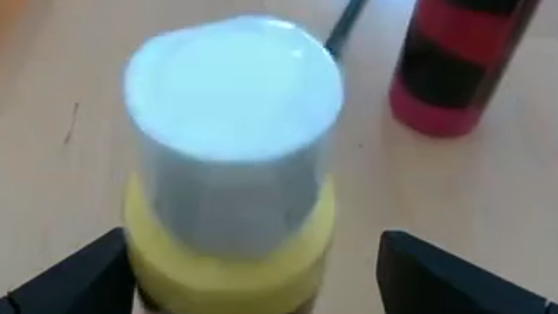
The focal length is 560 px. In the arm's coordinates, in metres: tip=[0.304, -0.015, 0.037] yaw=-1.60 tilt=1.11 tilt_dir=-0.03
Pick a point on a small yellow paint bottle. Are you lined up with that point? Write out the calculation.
Small yellow paint bottle: at (230, 270)
Where the gripper would land if lowered vertically: (255, 253)
Gap right in the picture ≈ -0.007 m
Gap up in the picture ≈ -0.020 m
Picture right, in the arm's axes = (cos(yaw), sin(yaw)) = (cos(-1.60), sin(-1.60)) = (-0.029, -1.000)
Picture up, in the arm's axes = (-sin(yaw), cos(yaw)) = (1.000, -0.029)
Move = gap right * picture right + gap up * picture up = -0.007 * (-0.029, -1.000) + (-0.020) * (1.000, -0.029) = (-0.020, 0.008) m
Goal = tip + move = (0.304, -0.015) + (-0.020, 0.008) = (0.284, -0.007) m
Distance to move = sqrt((-0.020)^2 + 0.008^2) = 0.022 m
Lined up (within 0.02 m)? 0.022 >= 0.02, so no
